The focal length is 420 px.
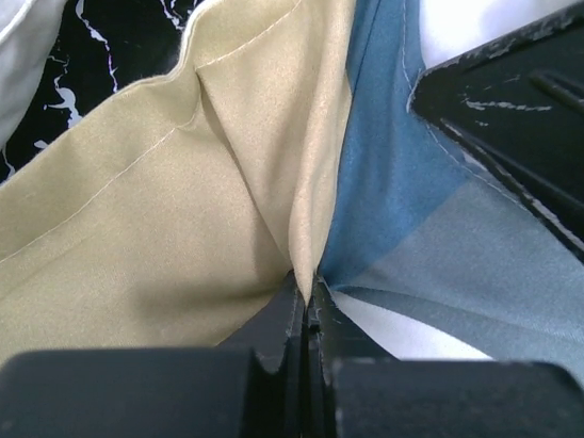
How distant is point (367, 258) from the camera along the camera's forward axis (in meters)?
0.156

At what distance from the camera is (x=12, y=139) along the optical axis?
217 mm

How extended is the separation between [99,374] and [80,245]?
147 mm

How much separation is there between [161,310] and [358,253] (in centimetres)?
8.0

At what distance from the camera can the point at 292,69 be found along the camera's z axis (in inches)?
5.78

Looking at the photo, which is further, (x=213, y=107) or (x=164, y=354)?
(x=213, y=107)

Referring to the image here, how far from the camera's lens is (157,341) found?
0.165 meters

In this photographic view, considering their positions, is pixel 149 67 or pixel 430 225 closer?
pixel 430 225

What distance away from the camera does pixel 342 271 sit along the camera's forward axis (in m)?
0.158

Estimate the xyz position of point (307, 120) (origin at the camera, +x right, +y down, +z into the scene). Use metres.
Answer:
(0.006, -0.035, 0.148)

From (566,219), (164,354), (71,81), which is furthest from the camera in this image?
(71,81)

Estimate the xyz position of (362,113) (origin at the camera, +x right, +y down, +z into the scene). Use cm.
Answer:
(2.6, -3.8, 15.0)

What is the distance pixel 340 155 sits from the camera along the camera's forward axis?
0.153m

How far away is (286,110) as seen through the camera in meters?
0.148

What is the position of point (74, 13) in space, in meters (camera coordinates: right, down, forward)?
(-0.118, -0.111, 0.233)

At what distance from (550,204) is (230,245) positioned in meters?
0.109

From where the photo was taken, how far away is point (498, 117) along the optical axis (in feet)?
0.326

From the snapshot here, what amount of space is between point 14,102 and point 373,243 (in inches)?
6.11

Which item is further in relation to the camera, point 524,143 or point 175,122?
point 175,122

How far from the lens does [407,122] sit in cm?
14.3

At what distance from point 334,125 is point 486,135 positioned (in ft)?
0.175

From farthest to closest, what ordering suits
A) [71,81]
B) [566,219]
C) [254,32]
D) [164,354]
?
1. [71,81]
2. [254,32]
3. [566,219]
4. [164,354]

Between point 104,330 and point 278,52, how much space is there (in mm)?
125
